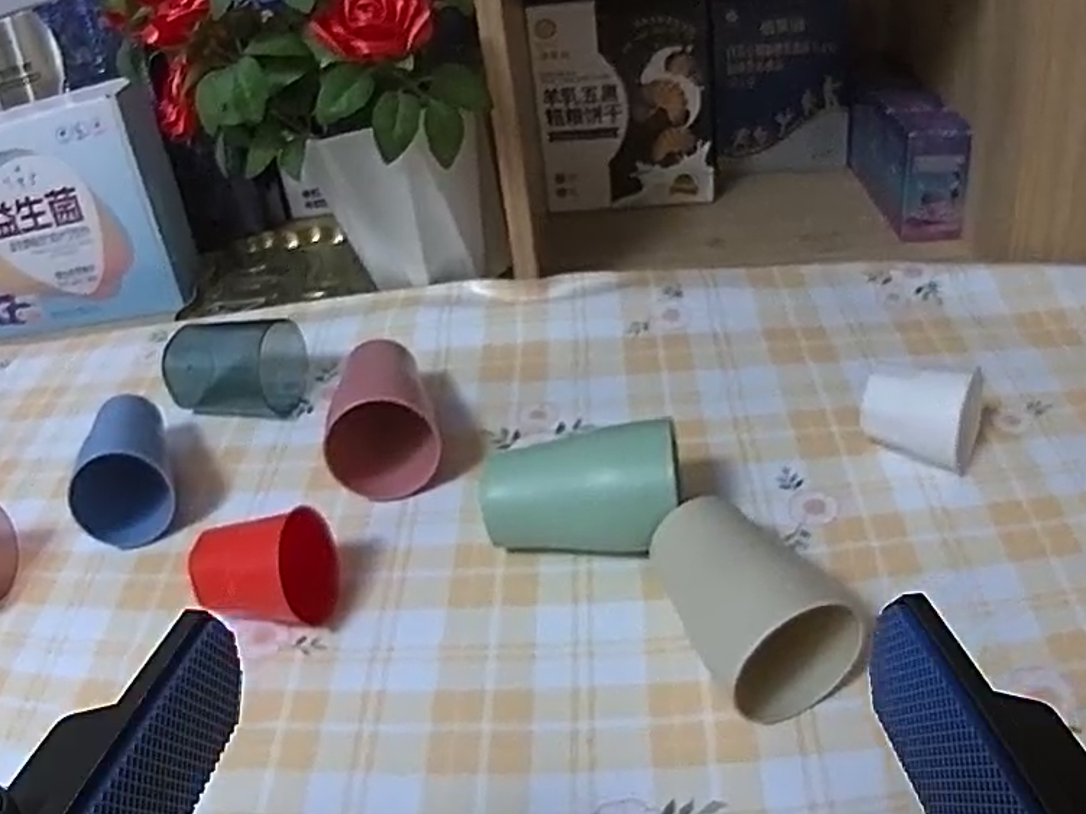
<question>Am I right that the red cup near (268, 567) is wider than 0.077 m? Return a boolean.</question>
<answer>false</answer>
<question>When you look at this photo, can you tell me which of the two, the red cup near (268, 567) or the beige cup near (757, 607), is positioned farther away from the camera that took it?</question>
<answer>the red cup</answer>
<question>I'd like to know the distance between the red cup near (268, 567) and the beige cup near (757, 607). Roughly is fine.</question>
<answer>0.24 m</answer>
